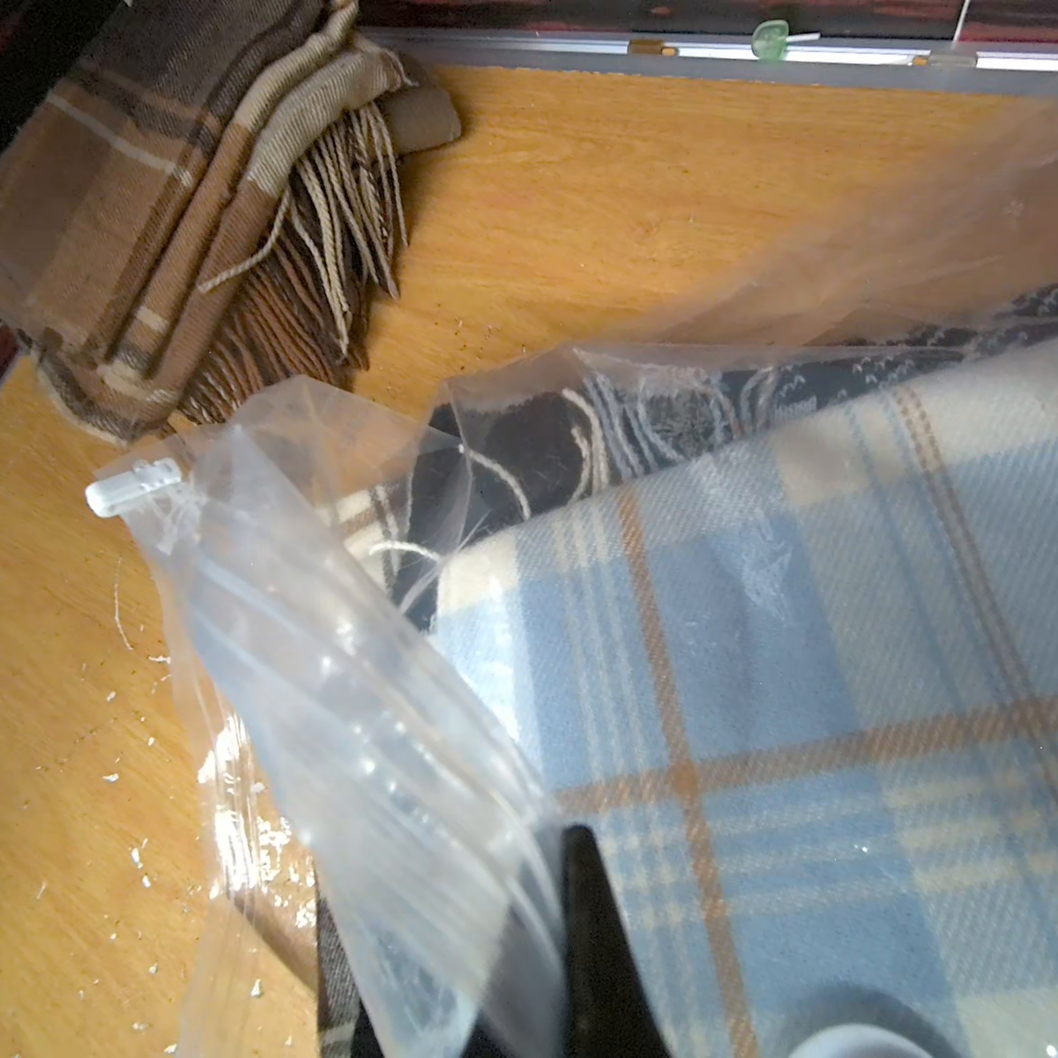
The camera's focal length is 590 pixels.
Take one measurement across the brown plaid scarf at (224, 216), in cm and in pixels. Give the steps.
Real size ~ 26.1 cm
Opposite edges: (58, 84), (359, 324)
Apparent size = sqrt((359 - 58)**2 + (324 - 84)**2) = 385 px
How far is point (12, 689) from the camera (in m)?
0.391
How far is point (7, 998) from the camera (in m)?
0.326
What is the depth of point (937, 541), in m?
0.166
